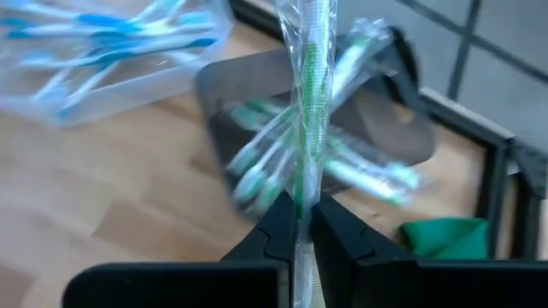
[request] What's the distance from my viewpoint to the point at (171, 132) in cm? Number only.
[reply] 28.4
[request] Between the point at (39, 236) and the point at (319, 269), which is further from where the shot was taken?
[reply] point at (39, 236)
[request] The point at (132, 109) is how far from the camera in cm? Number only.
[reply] 27.7
